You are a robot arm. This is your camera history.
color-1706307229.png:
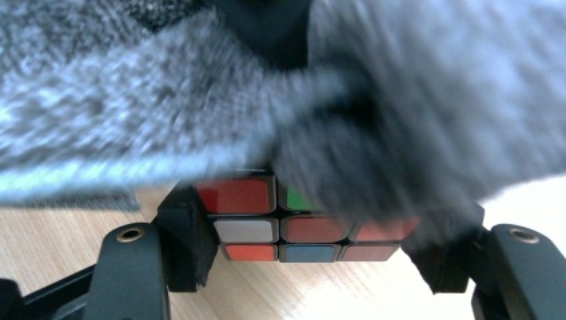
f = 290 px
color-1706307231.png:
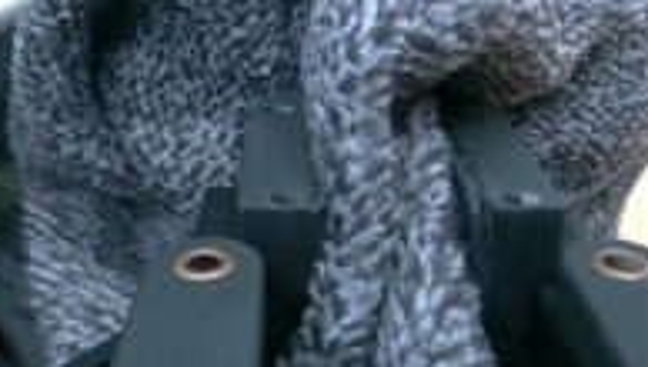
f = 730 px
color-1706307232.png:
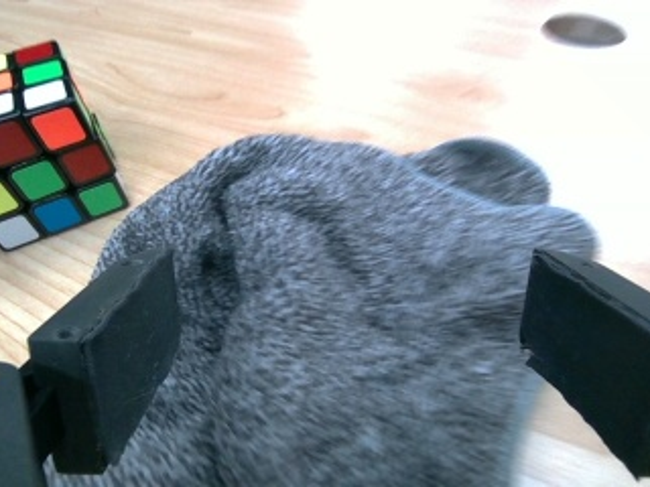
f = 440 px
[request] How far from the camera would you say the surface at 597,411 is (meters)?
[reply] Estimated at 0.074 metres.
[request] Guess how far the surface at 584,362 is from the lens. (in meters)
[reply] 0.077 metres or so.
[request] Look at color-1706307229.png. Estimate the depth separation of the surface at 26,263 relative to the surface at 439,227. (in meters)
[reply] Roughly 0.058 metres farther from the camera.
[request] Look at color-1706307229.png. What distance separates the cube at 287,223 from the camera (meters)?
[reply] Somewhere near 0.078 metres.
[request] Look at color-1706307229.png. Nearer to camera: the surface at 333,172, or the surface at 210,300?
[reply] The closer one is the surface at 333,172.
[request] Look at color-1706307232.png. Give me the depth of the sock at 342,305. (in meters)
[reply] Around 0.133 metres.
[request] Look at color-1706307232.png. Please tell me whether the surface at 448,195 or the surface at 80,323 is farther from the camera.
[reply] The surface at 448,195 is farther.
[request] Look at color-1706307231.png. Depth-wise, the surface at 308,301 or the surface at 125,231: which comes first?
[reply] That's the surface at 308,301.
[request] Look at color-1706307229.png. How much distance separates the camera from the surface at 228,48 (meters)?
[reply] It's 0.066 metres away.
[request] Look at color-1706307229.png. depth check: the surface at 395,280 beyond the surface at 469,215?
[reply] Yep.
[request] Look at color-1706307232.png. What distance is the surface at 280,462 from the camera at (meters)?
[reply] The depth is 0.111 metres.
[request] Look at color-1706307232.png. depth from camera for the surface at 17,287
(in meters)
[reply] About 0.174 metres.
